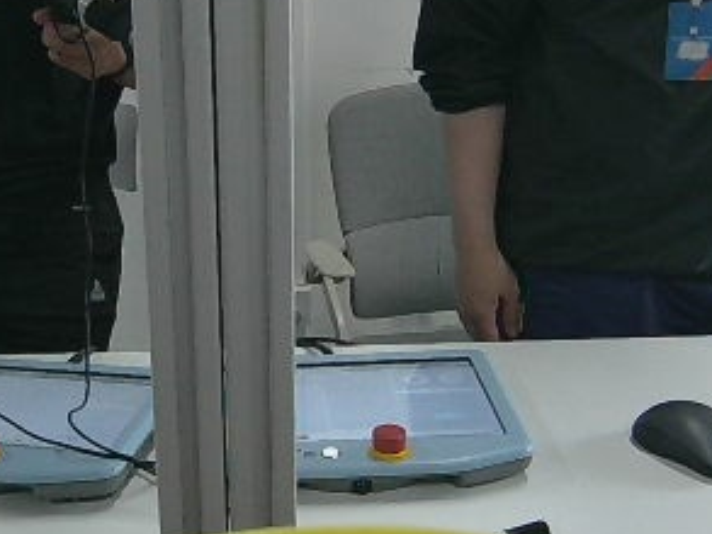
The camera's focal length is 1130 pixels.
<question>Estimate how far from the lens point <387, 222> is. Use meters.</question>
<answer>From the viewpoint of this photo, point <387, 222> is 2.153 m away.</answer>
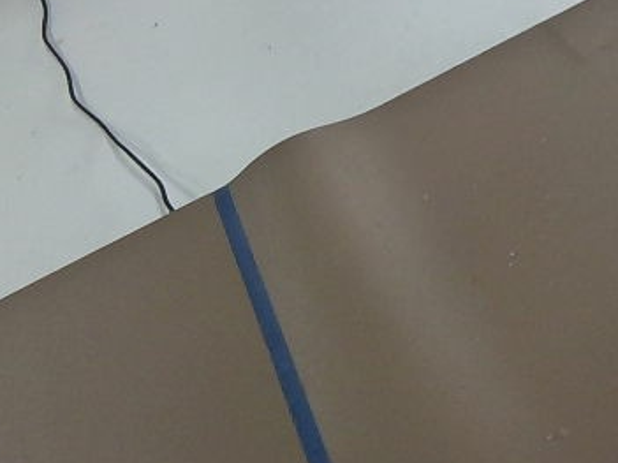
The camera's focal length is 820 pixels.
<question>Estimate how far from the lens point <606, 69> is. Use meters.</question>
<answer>From the viewpoint of this photo, point <606, 69> is 0.397 m away.</answer>
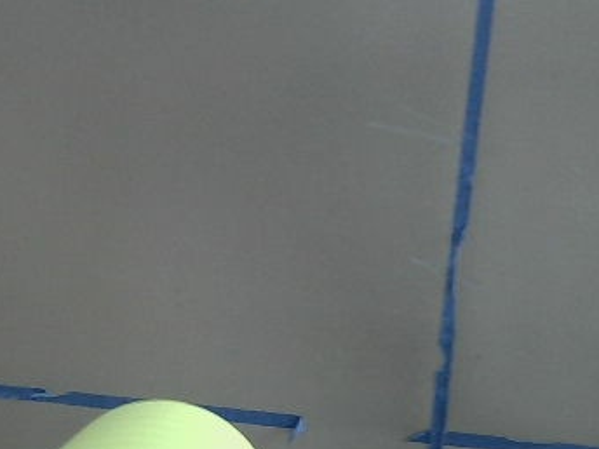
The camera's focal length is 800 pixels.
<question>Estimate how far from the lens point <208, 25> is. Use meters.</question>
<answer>From the viewpoint of this photo, point <208, 25> is 0.547 m away.</answer>
